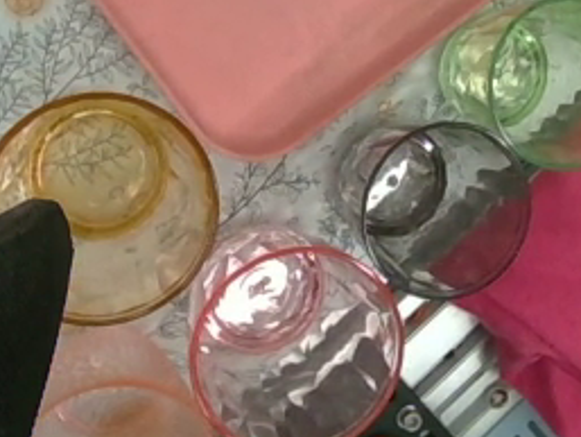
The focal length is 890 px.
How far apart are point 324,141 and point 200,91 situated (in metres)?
0.064

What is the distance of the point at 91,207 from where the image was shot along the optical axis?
40.0 centimetres

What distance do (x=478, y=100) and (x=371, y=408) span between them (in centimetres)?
16.1

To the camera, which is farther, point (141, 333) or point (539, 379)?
point (539, 379)

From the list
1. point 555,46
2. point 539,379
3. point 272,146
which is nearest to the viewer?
point 555,46

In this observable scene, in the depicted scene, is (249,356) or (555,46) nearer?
(555,46)

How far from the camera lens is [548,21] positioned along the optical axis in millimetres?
364

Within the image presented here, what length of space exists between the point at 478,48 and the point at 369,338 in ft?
0.451

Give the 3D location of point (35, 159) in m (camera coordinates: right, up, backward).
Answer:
(-0.110, 0.026, -0.388)

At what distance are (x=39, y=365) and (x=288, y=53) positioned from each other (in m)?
0.285

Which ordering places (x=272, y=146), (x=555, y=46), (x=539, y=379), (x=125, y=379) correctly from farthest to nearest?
1. (x=539, y=379)
2. (x=272, y=146)
3. (x=555, y=46)
4. (x=125, y=379)

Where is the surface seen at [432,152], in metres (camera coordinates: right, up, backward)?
(0.068, 0.031, -0.416)

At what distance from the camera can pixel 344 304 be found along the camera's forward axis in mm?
410

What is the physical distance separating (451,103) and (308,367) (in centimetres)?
14.1

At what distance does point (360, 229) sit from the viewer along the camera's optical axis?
1.176 ft

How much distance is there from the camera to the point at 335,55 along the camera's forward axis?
41.0 centimetres

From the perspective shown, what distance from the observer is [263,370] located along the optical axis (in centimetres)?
43.0

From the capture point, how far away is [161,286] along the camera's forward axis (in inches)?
13.14

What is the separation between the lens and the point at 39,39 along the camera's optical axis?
0.383m

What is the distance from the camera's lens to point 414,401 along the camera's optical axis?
452mm

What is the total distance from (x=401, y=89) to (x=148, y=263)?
0.487ft

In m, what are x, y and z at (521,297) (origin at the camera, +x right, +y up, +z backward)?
(0.107, -0.036, -0.413)

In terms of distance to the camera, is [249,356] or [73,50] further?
[249,356]
